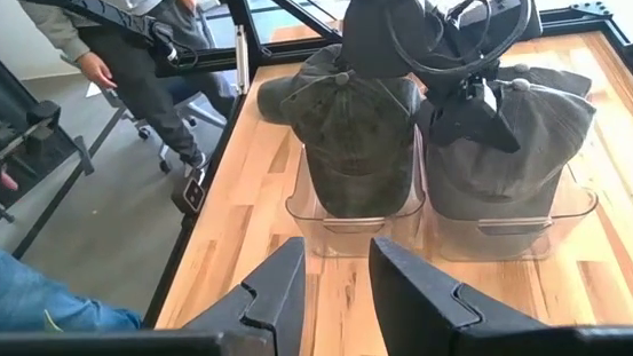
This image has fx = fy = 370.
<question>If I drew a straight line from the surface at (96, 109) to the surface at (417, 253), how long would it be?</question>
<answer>294.0 centimeters.</answer>
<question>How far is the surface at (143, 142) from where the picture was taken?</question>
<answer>231.6 centimeters.</answer>
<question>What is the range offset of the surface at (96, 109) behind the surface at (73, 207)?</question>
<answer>70.7 centimeters.</answer>
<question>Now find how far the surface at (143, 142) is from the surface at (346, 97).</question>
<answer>218.5 centimeters.</answer>
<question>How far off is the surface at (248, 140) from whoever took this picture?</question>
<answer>72.9 centimeters.</answer>
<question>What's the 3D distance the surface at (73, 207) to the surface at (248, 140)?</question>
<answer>181.5 centimeters.</answer>
